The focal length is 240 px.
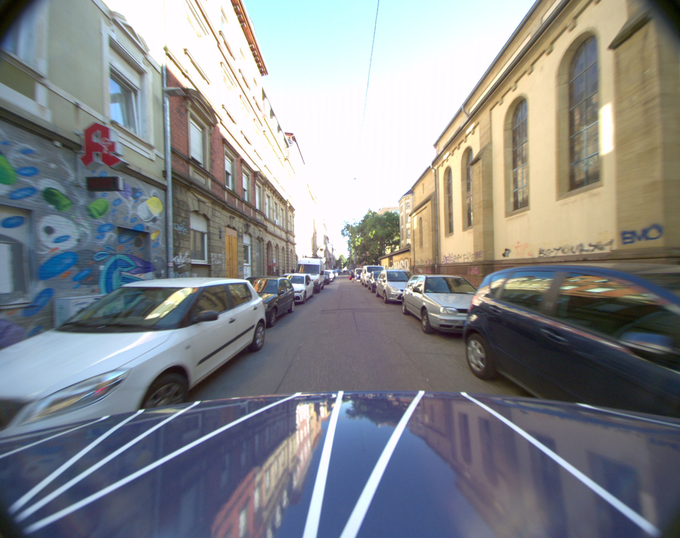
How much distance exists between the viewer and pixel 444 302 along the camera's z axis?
5.75 meters

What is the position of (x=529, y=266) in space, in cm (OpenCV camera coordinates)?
(670, -18, 850)

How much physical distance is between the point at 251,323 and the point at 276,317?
3029 millimetres

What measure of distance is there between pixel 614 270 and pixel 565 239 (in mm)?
2171

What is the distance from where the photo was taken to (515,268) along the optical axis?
9.23 meters

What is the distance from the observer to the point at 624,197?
207 inches

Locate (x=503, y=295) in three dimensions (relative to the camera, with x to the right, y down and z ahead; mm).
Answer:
(2115, 311, 3115)

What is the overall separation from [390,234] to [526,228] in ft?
150

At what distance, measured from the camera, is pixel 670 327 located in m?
1.49

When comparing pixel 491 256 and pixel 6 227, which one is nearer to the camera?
pixel 6 227

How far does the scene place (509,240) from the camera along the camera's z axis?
9.64 metres

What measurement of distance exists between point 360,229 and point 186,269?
1507 inches

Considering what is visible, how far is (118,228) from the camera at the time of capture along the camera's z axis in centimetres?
611

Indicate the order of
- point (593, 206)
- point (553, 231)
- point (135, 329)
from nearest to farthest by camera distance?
1. point (135, 329)
2. point (593, 206)
3. point (553, 231)

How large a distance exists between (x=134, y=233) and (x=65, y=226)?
1632 mm

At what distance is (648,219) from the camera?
191 inches

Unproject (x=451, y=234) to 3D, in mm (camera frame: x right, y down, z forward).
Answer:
(7083, -2381, 15356)

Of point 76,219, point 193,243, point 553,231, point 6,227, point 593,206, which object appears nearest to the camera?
point 6,227

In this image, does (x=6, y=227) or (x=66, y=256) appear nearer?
(x=6, y=227)

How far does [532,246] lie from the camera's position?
336 inches

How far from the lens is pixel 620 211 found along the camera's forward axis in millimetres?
5325

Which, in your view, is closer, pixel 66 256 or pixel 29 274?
pixel 29 274

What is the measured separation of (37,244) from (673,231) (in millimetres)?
12159
